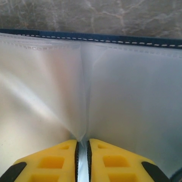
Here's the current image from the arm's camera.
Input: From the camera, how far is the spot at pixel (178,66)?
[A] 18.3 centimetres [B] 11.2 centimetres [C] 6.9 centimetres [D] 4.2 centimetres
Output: [C] 6.9 centimetres
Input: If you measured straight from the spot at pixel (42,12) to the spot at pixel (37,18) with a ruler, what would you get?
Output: 0.5 centimetres
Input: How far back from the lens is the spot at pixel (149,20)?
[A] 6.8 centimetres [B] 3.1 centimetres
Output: [A] 6.8 centimetres
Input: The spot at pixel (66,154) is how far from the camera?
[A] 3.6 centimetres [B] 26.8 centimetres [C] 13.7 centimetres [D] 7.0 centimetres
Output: [D] 7.0 centimetres
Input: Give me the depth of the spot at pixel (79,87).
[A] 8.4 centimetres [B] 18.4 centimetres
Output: [A] 8.4 centimetres
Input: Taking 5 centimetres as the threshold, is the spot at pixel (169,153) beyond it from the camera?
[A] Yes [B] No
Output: [A] Yes
